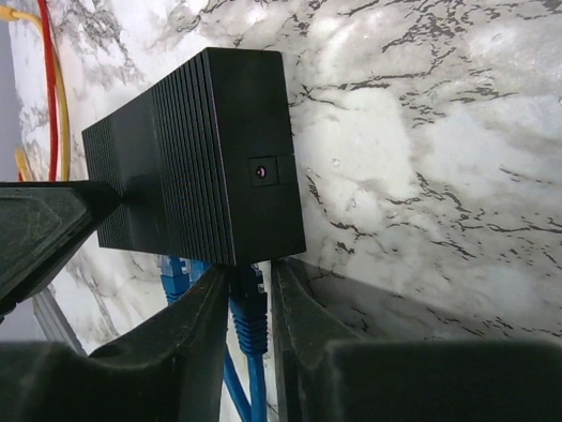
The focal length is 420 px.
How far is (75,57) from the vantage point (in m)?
0.31

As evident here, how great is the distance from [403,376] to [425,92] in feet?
0.28

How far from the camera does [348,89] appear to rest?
0.388 feet

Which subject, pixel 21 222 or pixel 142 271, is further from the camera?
pixel 142 271

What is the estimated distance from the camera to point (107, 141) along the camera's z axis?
199 mm

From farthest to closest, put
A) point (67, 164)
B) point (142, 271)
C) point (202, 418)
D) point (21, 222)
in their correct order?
point (67, 164) → point (142, 271) → point (21, 222) → point (202, 418)

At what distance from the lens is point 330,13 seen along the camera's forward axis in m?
0.12

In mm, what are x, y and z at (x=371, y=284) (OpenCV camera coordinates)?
(26, 21, 122)

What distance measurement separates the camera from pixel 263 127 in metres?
0.13

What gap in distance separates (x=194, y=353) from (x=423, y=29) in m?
0.09

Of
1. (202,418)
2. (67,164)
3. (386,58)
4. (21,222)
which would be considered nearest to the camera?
(202,418)

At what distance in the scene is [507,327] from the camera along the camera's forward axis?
94 millimetres

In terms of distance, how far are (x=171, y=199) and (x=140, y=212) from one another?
33 mm

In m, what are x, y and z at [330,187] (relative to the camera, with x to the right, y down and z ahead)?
(0.015, -0.007, 0.129)

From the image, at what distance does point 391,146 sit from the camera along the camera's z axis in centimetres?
11.1

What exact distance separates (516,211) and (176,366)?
0.07 metres

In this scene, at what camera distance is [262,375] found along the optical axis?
152mm

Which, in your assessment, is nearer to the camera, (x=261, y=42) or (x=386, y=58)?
(x=386, y=58)

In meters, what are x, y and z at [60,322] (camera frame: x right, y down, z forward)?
(-0.271, 0.138, 0.504)

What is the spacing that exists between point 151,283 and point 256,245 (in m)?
0.14

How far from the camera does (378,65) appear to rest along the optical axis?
110 millimetres

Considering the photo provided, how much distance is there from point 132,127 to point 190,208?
55 millimetres

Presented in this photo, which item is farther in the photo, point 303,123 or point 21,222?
point 21,222
